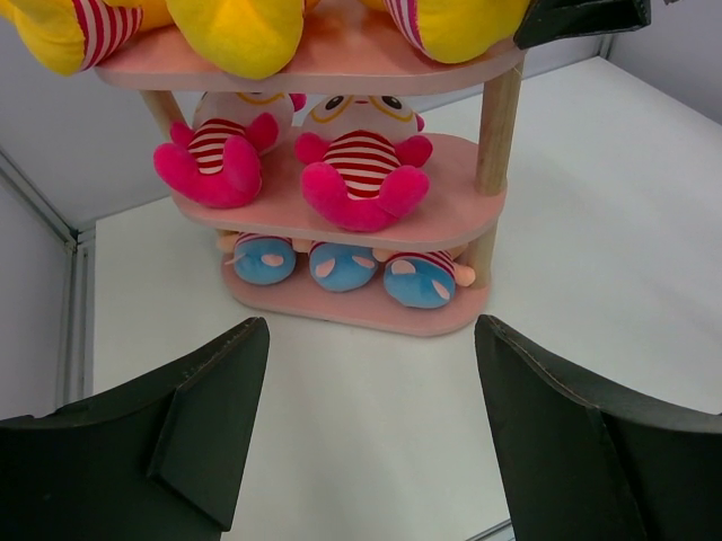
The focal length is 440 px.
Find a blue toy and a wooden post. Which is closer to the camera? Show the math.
Blue toy: pixel (342, 267), depth ≈ 55.7 cm
Wooden post: pixel (161, 104), depth ≈ 47.2 cm
Compare the depths: 47.2 < 55.7
Closer to the camera: wooden post
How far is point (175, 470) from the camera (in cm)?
8.1
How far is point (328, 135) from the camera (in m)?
0.432
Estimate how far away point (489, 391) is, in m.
0.131
